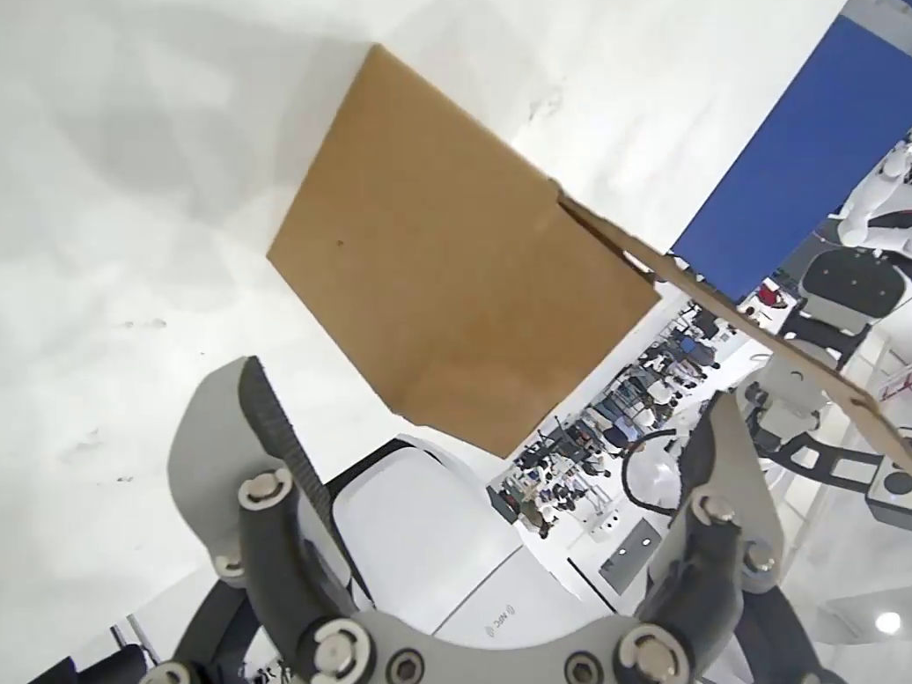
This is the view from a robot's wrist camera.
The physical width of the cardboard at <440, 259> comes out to 7.5 centimeters.
